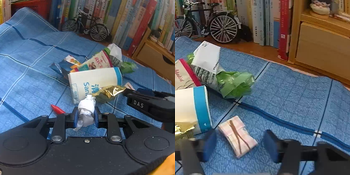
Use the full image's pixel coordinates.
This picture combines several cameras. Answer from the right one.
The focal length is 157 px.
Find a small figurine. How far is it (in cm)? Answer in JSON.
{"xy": [320, 1], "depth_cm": 17.8}
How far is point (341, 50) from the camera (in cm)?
19.0
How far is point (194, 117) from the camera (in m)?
0.161
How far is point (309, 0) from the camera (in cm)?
19.8
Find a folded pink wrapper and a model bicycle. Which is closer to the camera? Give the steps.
Folded pink wrapper: at (237, 138), depth ≈ 15.5 cm
Model bicycle: at (204, 24), depth ≈ 32.3 cm
Comparison: 15.5 < 32.3
Closer to the camera: folded pink wrapper
